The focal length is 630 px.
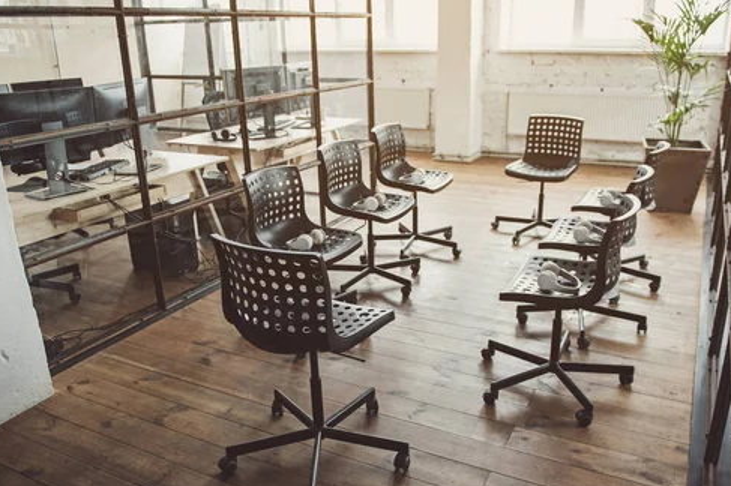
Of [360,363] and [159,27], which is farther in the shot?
[159,27]

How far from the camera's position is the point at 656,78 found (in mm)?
6085

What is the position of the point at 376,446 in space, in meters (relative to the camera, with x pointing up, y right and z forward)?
(-0.73, 0.04, 2.24)

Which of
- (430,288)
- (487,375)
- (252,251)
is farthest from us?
(430,288)

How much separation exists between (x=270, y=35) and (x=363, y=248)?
1627mm

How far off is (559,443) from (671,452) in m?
0.40

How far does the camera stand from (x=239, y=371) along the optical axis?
2928 millimetres

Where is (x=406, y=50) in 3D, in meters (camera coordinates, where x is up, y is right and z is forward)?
(2.19, 0.46, 7.18)

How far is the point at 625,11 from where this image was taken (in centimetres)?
619

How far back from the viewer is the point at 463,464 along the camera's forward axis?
2.24 metres

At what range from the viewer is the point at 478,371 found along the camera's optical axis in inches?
112

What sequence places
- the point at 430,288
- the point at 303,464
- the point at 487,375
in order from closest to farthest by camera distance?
the point at 303,464 < the point at 487,375 < the point at 430,288

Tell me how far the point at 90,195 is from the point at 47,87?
23.0 inches

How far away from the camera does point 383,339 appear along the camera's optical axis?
317 centimetres

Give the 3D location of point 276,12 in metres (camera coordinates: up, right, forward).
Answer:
(1.35, -0.52, 3.75)

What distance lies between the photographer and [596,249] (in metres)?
2.77

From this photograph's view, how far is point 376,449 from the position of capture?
7.69 feet

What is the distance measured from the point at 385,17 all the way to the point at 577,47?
2.25 metres

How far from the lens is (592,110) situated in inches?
251

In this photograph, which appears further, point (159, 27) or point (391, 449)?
point (159, 27)

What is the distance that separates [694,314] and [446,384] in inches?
59.8

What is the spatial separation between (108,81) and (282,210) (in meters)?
1.41

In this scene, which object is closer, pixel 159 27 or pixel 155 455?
pixel 155 455
